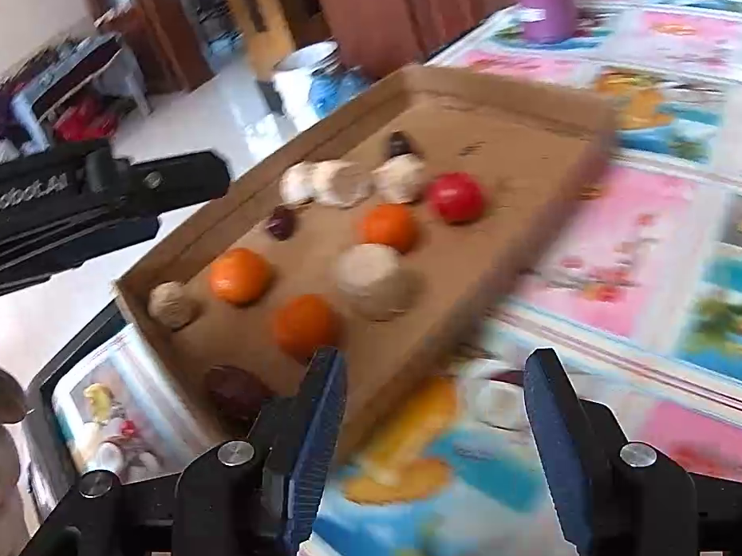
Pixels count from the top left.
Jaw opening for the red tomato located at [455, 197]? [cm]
around 3.2 cm
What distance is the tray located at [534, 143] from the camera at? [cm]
around 34.0 cm
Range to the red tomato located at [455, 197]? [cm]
around 27.9 cm
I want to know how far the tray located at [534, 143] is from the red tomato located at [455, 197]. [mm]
around 95 mm
